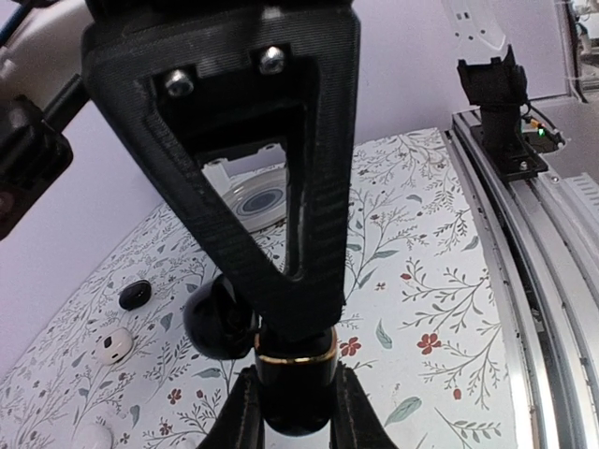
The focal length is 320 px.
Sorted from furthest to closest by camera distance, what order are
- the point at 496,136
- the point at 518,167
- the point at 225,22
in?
the point at 496,136, the point at 518,167, the point at 225,22

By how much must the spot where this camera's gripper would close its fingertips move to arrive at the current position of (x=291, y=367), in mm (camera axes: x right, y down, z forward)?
(-2, -17, -23)

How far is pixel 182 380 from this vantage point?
26.7 centimetres

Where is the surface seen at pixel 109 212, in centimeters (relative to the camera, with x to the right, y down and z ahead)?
(-44.0, -1.7, 66.6)

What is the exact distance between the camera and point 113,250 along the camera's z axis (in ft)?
2.149

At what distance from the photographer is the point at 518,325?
0.622 feet

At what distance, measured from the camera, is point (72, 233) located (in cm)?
56.6

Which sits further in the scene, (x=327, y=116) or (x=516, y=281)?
(x=516, y=281)

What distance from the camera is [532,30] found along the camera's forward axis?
432 millimetres

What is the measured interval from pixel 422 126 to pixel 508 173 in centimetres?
31.5

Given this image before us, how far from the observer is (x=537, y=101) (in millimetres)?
491

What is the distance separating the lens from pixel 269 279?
0.068m

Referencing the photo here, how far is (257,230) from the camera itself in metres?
0.466

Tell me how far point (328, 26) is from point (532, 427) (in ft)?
0.744

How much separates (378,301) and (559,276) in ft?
0.537

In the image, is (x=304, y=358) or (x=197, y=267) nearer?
(x=304, y=358)

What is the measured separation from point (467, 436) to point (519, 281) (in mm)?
142

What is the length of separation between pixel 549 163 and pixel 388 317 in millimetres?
310

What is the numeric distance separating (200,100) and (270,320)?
5.2cm

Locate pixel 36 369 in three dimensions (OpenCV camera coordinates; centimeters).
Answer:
(-41.8, 23.9, 35.4)

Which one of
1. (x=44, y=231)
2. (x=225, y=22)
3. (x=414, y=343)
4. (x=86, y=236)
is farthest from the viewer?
(x=86, y=236)

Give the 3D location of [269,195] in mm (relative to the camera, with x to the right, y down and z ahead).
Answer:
(-47, -41, 541)

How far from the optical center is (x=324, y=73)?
2.53 inches

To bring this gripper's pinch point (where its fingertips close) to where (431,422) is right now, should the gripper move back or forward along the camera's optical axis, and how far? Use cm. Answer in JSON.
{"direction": "forward", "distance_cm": 6.8}

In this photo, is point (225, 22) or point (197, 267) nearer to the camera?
point (225, 22)

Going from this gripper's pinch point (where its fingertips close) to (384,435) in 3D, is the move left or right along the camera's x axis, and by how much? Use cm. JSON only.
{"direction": "right", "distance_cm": 1.9}

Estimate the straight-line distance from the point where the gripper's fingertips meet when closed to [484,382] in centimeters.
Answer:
15.5
